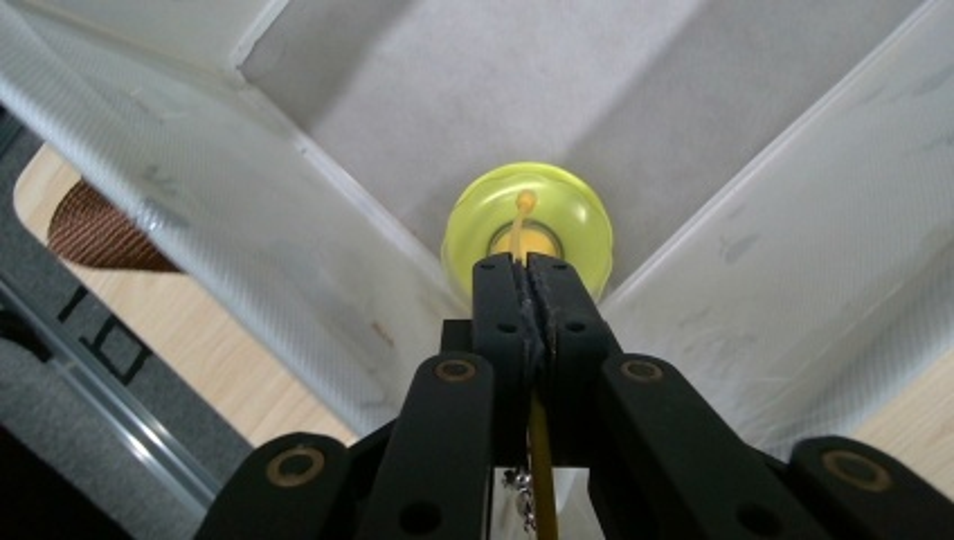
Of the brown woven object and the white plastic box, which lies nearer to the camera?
the brown woven object
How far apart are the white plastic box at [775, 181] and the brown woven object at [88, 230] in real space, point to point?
28.1 cm
